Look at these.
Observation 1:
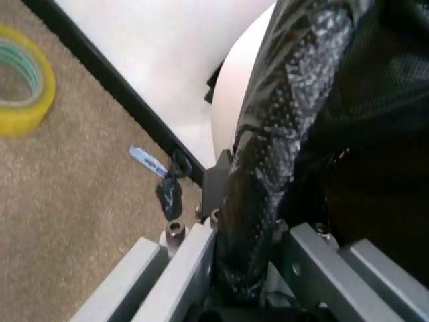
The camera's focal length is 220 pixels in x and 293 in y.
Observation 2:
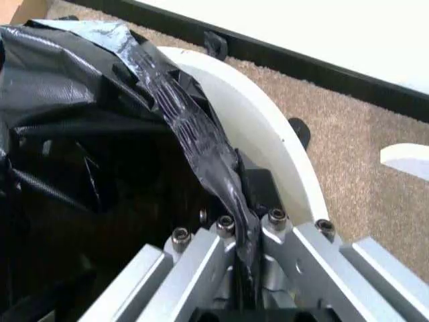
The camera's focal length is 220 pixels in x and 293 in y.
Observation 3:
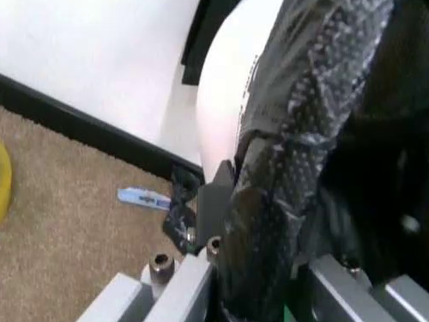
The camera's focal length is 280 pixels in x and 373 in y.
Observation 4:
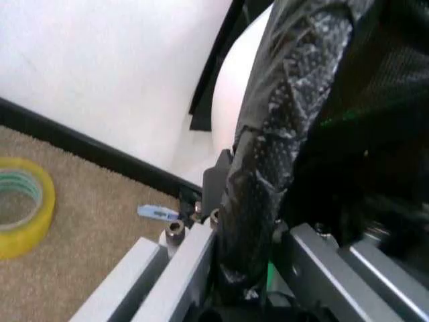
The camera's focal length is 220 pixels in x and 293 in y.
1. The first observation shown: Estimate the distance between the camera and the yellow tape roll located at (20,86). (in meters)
0.358m
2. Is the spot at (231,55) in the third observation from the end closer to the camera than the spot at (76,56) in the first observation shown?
no
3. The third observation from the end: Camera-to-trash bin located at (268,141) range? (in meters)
0.200m
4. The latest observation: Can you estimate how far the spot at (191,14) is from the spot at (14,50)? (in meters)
0.301m
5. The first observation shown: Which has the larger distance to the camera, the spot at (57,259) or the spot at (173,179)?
the spot at (173,179)
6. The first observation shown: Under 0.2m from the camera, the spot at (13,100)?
no
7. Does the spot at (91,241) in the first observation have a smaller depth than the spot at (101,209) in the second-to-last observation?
yes
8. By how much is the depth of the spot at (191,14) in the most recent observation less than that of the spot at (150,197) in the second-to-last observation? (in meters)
0.185m
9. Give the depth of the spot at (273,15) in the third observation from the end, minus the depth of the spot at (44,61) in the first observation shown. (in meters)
0.088m
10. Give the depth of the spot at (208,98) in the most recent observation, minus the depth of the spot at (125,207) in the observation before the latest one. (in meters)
-0.117m
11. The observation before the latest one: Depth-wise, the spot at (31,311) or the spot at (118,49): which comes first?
the spot at (31,311)
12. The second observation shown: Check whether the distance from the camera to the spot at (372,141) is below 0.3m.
no
